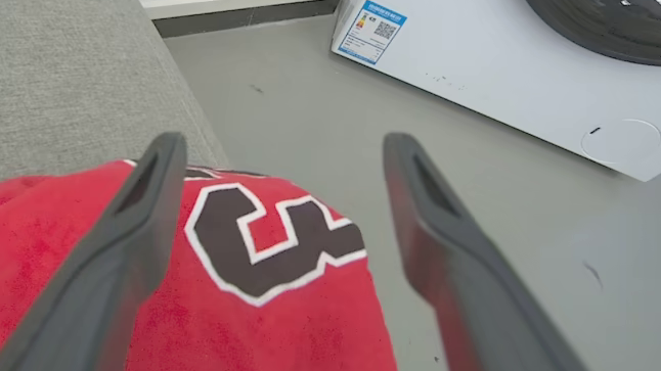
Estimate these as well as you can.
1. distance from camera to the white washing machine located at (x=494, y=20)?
It's roughly 0.720 m from the lens.
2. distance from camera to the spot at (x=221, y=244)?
It's roughly 0.161 m from the lens.
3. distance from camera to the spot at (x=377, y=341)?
It's roughly 0.179 m from the lens.
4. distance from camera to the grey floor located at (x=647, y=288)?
It's roughly 0.908 m from the lens.
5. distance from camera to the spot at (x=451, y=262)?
It's roughly 0.080 m from the lens.
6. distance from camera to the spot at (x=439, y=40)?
It's roughly 0.756 m from the lens.
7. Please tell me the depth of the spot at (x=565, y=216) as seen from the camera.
The spot at (x=565, y=216) sits about 0.918 m away.
